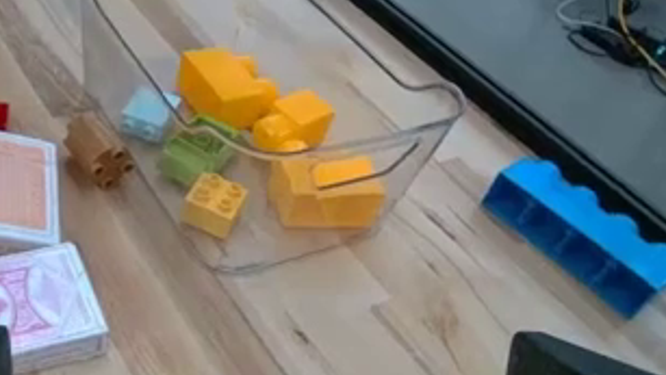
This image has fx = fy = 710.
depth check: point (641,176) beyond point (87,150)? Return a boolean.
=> true
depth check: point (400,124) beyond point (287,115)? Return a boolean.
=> true
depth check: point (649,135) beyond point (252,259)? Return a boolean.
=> true
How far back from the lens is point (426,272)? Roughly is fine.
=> I'd estimate 19 inches.
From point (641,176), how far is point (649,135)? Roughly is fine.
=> About 11 inches.
